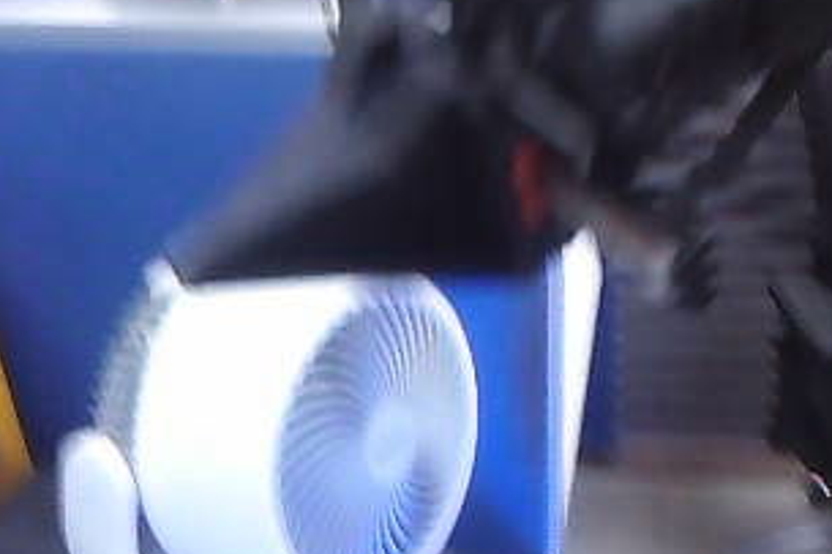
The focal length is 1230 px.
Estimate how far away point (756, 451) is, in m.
2.498
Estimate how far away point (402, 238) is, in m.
0.305
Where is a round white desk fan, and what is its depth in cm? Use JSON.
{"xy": [265, 478], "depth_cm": 63.7}
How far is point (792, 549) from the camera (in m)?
2.269
